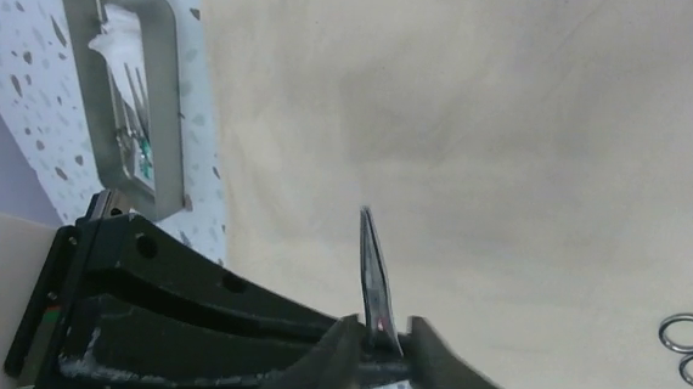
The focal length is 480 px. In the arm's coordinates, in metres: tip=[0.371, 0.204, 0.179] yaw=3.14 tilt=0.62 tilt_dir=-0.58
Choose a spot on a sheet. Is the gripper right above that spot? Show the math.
Sheet: pixel (546, 131)
Where the gripper would land: (533, 166)
Gap right in the picture ≈ 0.004 m
Gap up in the picture ≈ 0.020 m
Picture right, in the arm's axes = (cos(yaw), sin(yaw)) = (cos(3.14), sin(3.14)) = (-1.000, 0.002)
Picture up, in the arm's axes = (-sin(yaw), cos(yaw)) = (-0.002, -1.000)
Move = gap right × picture right + gap up × picture up = 0.004 × (-1.000, 0.002) + 0.020 × (-0.002, -1.000) = (-0.004, -0.020) m
Target = tip + move = (0.371, 0.204) + (-0.004, -0.020) = (0.367, 0.184) m
Length of the move = √((-0.004)² + (-0.020)²) = 0.02040 m
Lined up (within 0.02 m)? 0.02040 ≥ 0.02, so no
